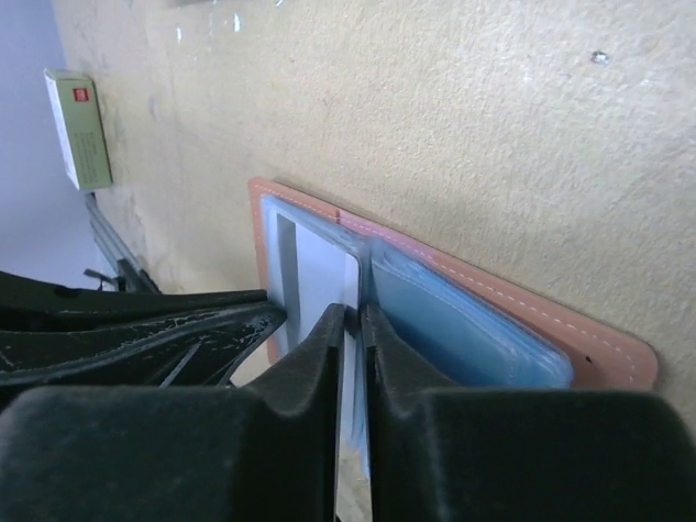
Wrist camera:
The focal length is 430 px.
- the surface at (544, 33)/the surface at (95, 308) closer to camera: the surface at (544, 33)
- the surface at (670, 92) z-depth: 3 inches
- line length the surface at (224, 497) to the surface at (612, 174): 3 inches
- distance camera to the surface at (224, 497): 1 inch
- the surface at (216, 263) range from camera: 11 inches
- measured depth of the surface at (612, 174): 3 inches
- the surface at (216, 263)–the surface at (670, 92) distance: 10 inches
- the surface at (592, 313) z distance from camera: 4 inches
